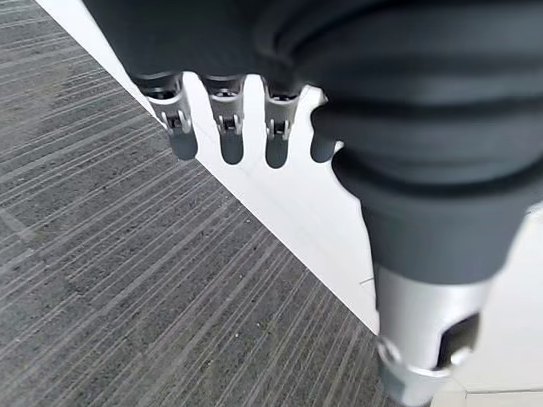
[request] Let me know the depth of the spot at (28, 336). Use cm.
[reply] around 51.0 cm
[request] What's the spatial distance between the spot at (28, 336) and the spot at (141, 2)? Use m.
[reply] around 0.628 m
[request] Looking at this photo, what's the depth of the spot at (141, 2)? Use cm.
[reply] around 7.2 cm
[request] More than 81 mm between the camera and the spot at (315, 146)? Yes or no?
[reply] yes
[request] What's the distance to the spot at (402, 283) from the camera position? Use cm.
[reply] around 6.2 cm
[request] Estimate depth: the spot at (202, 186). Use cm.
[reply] around 82.9 cm
